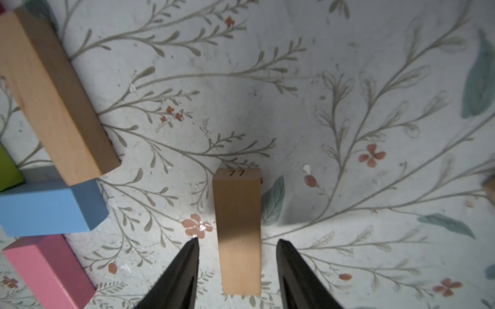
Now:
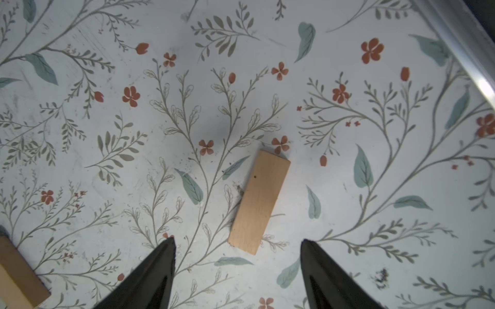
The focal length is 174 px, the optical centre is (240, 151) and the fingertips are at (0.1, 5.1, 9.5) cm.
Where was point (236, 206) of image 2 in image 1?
out of view
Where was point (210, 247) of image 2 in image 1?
[433, 193]
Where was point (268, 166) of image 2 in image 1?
out of view
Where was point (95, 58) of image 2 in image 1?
out of view
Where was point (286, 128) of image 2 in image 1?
out of view
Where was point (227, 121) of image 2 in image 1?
out of view
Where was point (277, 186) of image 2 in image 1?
out of view
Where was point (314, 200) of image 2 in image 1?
out of view
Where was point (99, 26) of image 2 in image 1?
out of view
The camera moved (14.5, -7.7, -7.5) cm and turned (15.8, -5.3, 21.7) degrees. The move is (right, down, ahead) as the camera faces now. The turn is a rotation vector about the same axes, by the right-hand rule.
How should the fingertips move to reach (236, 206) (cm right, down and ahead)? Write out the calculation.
Match in image 1: out of view, so can't triangulate
Estimated depth ≈ 15.1 cm
Right of the camera ≈ -0.3 cm
Down from the camera ≈ 4.4 cm
From the fingertips = (right, down, depth) - fingertips = (-0.3, 4.4, 15.1) - (0.1, 5.1, 9.5) = (-0.4, -0.7, 5.6) cm
Is that point where the fingertips would close? no
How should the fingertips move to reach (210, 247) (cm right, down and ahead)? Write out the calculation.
Match in image 1: (433, 193)
Lens distortion: small
Corrected for the turn = (433, 193) rotated by (-15.8, 5.3, -21.7) degrees = (497, 160)
Shift in x = 497 - 210 = 287 px
Pixels from centre = 497 - 240 = 257 px
Depth = (focal length × move right - pixels from centre × move ahead) / shift = (174 × 14.5 - 257 × (-7.5)) / 287 = (2523 - (-1927.5)) / 287 = 4450.5 / 287 = 15.5 cm
Right of the camera ≈ -2.7 cm
Down from the camera ≈ 8.0 cm
From the fingertips = (right, down, depth) - fingertips = (-2.7, 8.0, 15.5) - (0.1, 5.1, 9.5) = (-2.8, 2.9, 6.0) cm
Is that point where the fingertips would close? no
